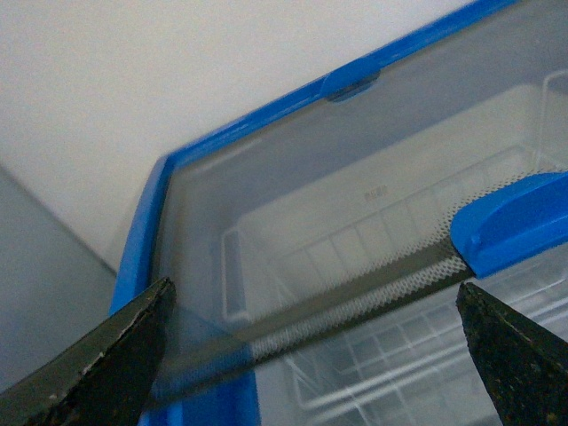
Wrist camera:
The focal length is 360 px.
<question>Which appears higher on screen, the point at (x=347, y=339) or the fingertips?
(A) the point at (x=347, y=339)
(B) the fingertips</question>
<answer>B</answer>
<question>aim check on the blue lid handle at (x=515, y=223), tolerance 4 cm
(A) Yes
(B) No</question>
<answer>B</answer>
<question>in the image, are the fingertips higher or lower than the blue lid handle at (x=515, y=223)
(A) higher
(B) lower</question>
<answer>B</answer>
